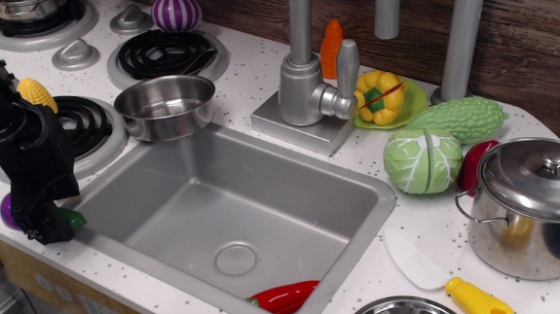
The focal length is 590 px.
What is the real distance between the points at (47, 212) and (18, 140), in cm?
5.7
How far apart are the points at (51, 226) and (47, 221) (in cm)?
0.6
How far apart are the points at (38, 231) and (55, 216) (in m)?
0.02
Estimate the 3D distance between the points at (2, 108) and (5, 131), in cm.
1.7
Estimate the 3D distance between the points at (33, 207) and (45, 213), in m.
0.009
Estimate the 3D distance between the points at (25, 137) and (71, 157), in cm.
4.2
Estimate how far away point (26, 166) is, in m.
0.44
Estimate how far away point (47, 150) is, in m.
0.43
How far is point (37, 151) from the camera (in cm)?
42.7
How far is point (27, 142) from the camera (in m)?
0.42
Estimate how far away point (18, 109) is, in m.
0.42
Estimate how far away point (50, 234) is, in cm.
47.6
